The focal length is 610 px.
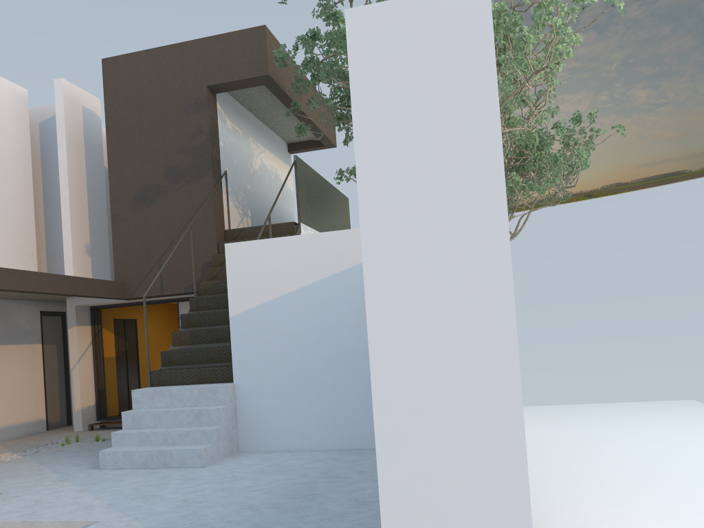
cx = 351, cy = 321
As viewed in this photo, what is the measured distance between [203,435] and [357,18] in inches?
186

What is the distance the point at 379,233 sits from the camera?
2038 mm

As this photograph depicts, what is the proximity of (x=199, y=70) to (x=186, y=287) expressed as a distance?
3.23 m

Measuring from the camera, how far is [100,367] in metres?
10.3

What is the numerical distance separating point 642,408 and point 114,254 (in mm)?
10708

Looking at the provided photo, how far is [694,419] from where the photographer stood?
35.9 ft

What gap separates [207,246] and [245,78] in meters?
2.50

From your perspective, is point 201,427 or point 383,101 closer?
point 383,101

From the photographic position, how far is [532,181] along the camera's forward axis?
13.2 meters

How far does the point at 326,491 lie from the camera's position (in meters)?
4.53

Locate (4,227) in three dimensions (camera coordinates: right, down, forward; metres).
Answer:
(-5.51, -1.48, 9.63)

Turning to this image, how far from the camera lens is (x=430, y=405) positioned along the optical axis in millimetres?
1987

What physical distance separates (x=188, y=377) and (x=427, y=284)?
5.35 metres

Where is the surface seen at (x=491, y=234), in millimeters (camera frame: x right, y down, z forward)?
(447, -280, 1948)

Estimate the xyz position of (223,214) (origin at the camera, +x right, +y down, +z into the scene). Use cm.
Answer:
(-196, -163, 922)

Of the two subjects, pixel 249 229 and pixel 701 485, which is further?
pixel 249 229

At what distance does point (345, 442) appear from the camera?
6.21 meters

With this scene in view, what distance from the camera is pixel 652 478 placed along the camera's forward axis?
7113 mm

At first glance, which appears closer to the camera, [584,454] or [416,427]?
[416,427]

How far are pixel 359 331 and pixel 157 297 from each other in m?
4.53

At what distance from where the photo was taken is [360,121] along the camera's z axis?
2.06 m

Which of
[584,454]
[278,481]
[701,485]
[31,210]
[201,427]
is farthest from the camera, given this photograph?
[31,210]

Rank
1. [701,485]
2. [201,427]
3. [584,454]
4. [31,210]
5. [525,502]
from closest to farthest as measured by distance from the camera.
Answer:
[525,502], [201,427], [701,485], [584,454], [31,210]
